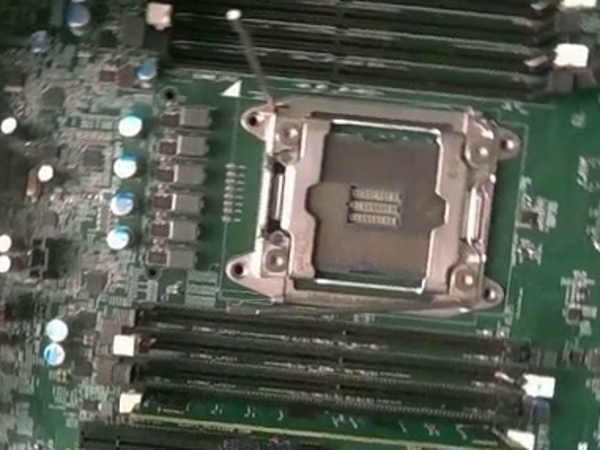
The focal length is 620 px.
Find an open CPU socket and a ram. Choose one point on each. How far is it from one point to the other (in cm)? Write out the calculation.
Open CPU socket: at (378, 205), depth ~ 23.1 cm
Ram: at (347, 422), depth ~ 23.6 cm
Gap in the image plane ~ 8.3 cm
Depth gap = 23.6 - 23.1 = 0.5 cm
Straight-line distance = sqrt(gap in the image plane**2 + depth gap**2) = sqrt(8.3**2 + 0.5**2) = 8.3 cm
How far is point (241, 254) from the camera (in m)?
0.23
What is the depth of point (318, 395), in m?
0.23
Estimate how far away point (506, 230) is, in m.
0.23
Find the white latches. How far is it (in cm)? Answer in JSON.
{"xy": [129, 405], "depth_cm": 21.7}
